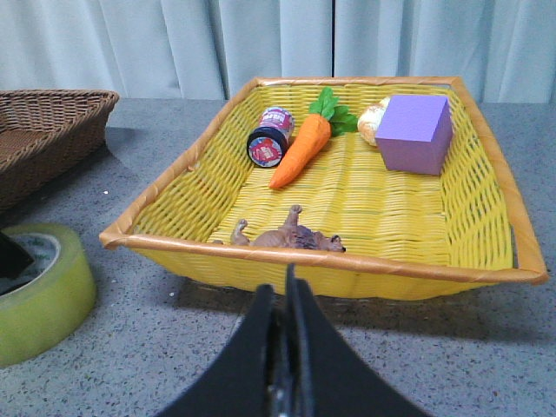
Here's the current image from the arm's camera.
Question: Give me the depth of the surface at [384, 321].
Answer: It's about 31.6 centimeters away.

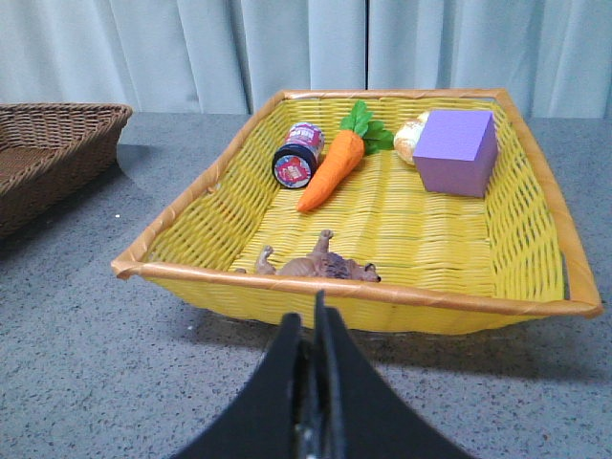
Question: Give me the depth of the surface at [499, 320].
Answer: It's about 28.1 centimeters away.

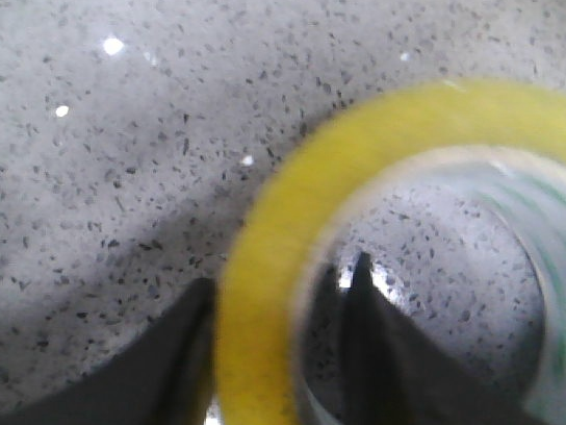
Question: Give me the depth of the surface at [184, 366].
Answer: It's about 9.0 centimeters away.

